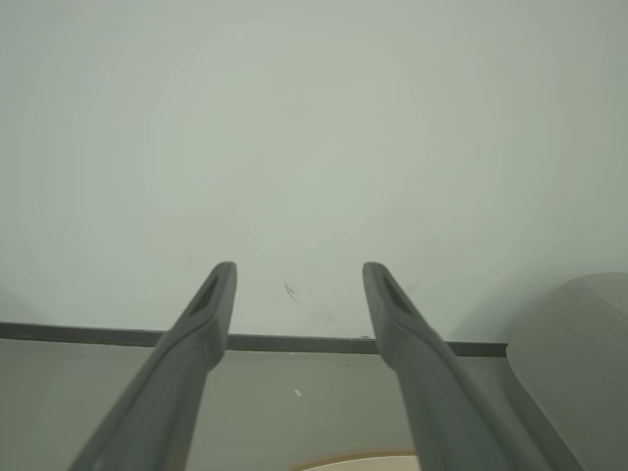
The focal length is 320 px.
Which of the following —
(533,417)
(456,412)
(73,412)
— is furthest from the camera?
(533,417)

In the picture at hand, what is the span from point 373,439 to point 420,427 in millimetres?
617

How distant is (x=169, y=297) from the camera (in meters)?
0.659

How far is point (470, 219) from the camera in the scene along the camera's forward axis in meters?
0.615

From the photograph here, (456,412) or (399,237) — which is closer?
(456,412)

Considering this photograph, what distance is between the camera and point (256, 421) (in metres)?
0.582

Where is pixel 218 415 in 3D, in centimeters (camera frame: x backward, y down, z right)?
(-58.0, 32.5, -17.2)

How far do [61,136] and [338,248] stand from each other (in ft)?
1.650

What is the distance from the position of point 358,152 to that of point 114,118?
15.21 inches

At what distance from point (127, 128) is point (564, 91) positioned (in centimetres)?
69.3

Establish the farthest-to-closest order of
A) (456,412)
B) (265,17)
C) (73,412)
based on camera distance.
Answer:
(73,412) → (265,17) → (456,412)

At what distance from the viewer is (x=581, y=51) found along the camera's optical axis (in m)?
0.469

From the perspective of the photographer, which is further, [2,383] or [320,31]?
[2,383]

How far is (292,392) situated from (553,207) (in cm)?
62.1

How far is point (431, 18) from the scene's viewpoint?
43.7 centimetres

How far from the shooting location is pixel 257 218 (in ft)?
1.903

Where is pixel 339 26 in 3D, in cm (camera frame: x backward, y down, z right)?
(-43.5, -29.2, 3.6)

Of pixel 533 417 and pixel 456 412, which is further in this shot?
pixel 533 417

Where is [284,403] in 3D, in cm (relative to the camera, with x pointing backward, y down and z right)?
(-62.1, 32.4, -5.7)

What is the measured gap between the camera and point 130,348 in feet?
2.168

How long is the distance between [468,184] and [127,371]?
2.414ft

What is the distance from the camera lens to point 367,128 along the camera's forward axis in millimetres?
512

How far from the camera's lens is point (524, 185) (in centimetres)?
58.4
